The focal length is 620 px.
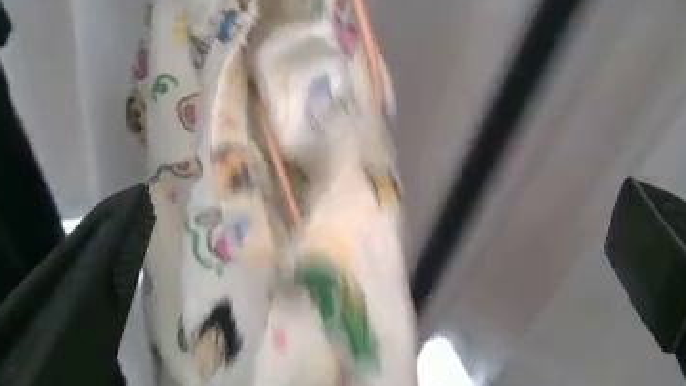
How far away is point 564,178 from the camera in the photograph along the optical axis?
0.958 m

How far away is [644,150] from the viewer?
869mm

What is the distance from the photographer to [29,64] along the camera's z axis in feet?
3.395

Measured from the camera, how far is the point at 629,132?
2.827 ft

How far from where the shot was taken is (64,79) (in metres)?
1.039

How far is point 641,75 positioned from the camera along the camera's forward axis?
801mm

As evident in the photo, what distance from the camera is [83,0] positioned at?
35.28 inches

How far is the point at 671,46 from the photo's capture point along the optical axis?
2.490 feet

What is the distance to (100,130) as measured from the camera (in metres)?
1.091
